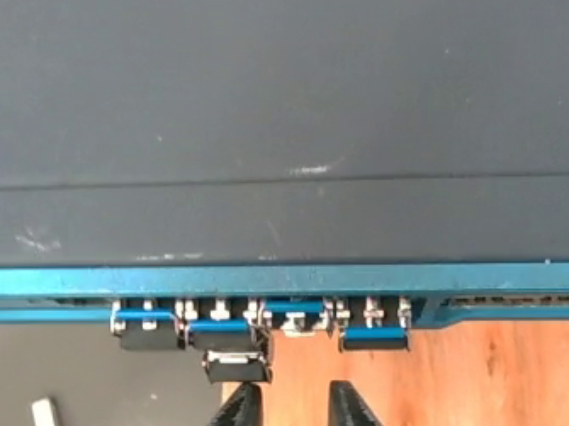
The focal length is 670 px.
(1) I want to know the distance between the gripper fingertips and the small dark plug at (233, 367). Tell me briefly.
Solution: The fingertips are 2 centimetres from the small dark plug at (233, 367).
